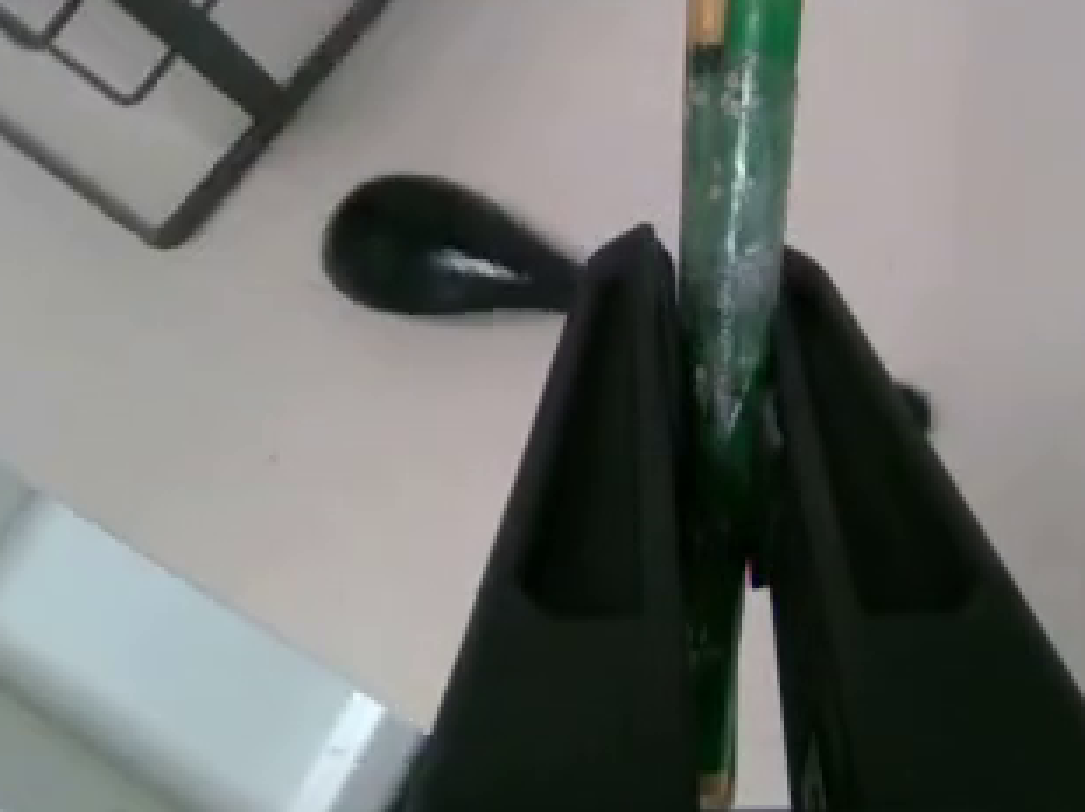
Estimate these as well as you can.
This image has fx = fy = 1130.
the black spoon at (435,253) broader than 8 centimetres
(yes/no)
no
